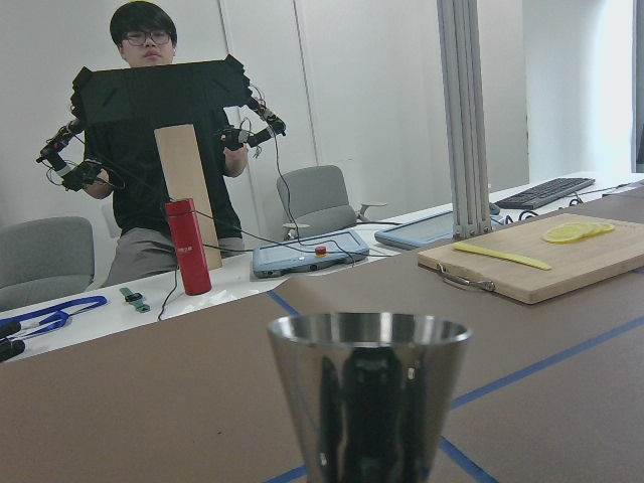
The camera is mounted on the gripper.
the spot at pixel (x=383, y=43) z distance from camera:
2.861 metres.
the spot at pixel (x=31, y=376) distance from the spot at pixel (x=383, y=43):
2.781 metres.
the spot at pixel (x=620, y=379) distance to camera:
0.387 metres.
